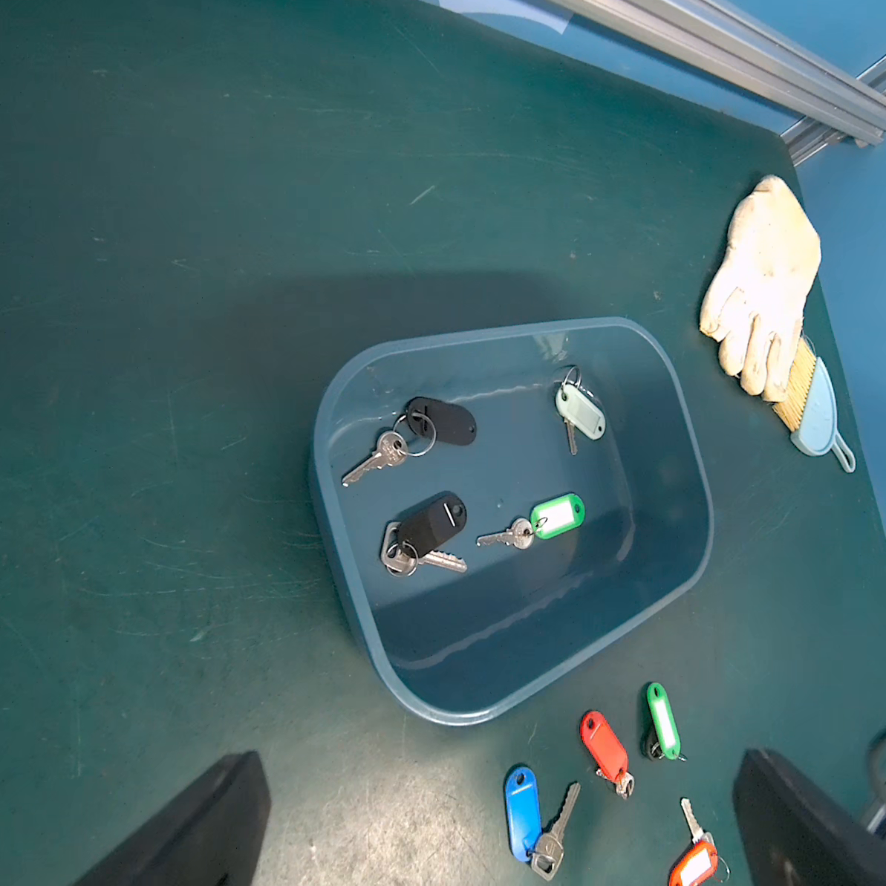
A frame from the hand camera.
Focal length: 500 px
Would you say the black-tagged key at (453, 419) is left or right of the gripper?
left
How far should you strafe to line up with the green-tagged key at (661, 742), in millimetres?
right 112 mm
Distance from the jaw tips to the green-tagged key at (661, 742) along the approach axis, in millimetres?
roughly 169 mm
How much more must the gripper move forward for its fingers to be level with the black-tagged key at (453, 419), in millimetres?
roughly 219 mm
